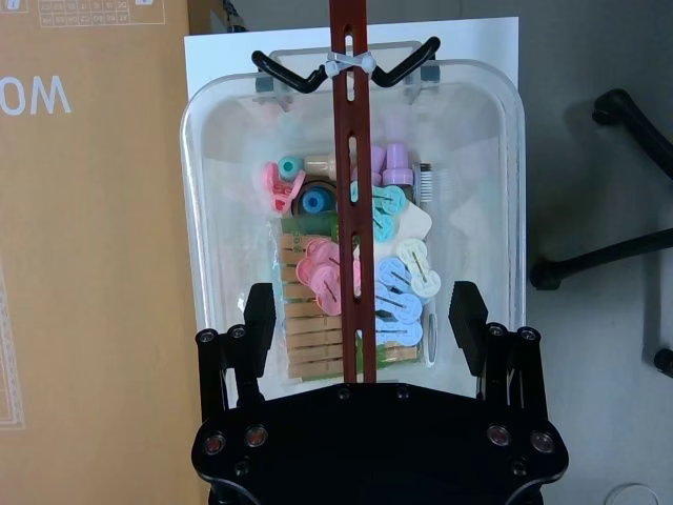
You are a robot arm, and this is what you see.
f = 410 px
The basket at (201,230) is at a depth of 24.8 centimetres.
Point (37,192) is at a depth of 43.4 centimetres.
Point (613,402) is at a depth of 99.0 centimetres.
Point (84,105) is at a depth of 42.1 centimetres.
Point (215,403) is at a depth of 13.1 centimetres.
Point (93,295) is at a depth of 45.0 centimetres.
